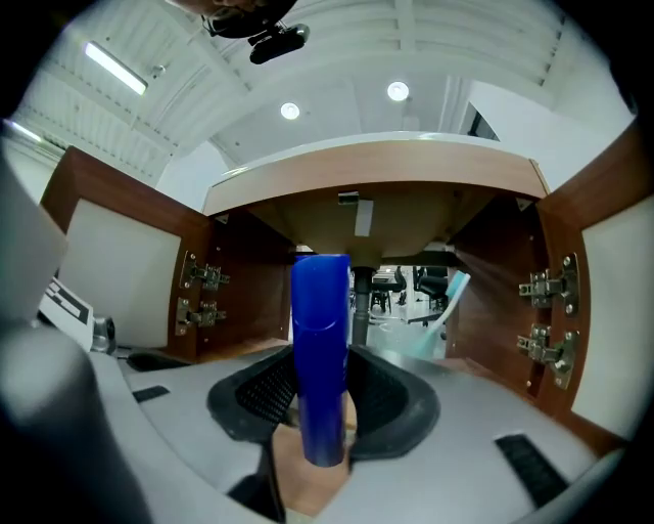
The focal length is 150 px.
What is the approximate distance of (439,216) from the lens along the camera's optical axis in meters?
0.21

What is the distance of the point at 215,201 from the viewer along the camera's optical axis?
0.23 meters

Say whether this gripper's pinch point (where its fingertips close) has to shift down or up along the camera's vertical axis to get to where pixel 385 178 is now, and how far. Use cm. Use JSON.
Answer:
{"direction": "up", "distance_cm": 14.4}

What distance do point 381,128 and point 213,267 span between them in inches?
229.88

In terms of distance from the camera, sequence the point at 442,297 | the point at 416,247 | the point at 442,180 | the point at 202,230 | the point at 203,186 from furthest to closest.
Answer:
the point at 203,186 → the point at 442,297 → the point at 416,247 → the point at 202,230 → the point at 442,180

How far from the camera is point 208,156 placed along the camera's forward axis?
2555mm

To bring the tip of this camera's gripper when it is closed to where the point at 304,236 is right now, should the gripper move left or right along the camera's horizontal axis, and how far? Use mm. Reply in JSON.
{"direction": "left", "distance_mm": 42}

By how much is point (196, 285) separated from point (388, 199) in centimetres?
35.0

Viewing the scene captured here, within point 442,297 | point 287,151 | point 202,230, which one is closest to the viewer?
point 287,151

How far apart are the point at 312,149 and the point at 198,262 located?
261mm

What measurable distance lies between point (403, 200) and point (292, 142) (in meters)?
6.25

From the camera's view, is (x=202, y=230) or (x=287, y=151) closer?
(x=287, y=151)

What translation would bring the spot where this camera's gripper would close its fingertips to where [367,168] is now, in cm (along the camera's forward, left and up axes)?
(4.3, -5.1, 16.1)

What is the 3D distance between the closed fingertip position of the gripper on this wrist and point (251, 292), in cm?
33.7

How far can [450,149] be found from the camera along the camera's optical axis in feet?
0.41

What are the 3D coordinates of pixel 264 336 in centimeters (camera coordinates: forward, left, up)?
(42.4, 18.9, -20.9)

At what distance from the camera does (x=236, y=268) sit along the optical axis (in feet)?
1.09

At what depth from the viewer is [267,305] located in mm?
448

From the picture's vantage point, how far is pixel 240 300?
34.5 centimetres

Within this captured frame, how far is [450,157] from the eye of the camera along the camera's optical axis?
123 mm

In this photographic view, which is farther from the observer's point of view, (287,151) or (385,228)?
(385,228)

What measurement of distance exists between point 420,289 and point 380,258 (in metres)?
1.10

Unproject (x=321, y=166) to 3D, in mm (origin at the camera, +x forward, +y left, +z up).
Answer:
(169, 7, 123)

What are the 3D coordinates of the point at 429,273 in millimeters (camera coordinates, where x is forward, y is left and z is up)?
(1349, -1006, -67)

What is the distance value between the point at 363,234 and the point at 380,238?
3.5 centimetres

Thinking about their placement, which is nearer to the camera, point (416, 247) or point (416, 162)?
point (416, 162)

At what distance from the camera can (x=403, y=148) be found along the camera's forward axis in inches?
5.57
